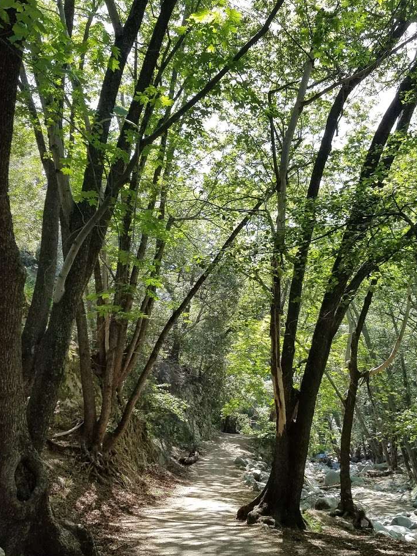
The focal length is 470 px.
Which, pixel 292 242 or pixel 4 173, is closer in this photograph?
pixel 4 173

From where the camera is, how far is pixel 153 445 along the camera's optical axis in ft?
47.9

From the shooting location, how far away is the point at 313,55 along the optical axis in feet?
21.6

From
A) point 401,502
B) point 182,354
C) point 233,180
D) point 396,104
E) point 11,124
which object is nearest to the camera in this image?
point 11,124

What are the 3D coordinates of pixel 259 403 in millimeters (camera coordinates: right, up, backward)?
(2948, -7185, -26509)

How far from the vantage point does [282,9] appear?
8.36m

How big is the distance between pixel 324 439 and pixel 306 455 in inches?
900

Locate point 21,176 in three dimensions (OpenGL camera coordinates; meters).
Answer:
(-6.48, 3.53, -16.79)

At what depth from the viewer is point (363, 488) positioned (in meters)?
21.4

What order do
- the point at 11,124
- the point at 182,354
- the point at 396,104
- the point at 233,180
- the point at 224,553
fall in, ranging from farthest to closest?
the point at 182,354
the point at 233,180
the point at 396,104
the point at 224,553
the point at 11,124

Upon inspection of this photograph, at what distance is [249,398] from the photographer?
24450 millimetres

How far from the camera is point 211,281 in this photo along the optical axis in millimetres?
17700

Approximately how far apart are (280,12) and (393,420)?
15543 millimetres

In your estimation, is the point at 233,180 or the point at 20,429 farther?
the point at 233,180

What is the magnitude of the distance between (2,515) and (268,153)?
26.7ft

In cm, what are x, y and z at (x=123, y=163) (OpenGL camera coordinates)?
(-94, 127, -528)

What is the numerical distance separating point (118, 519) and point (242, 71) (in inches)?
292

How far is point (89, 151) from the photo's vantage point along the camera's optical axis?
202 inches

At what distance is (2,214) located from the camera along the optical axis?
13.3 feet

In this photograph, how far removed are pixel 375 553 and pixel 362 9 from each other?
8.37 metres

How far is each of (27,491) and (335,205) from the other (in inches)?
178

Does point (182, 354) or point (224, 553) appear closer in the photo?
point (224, 553)

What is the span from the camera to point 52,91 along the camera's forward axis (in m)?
3.72
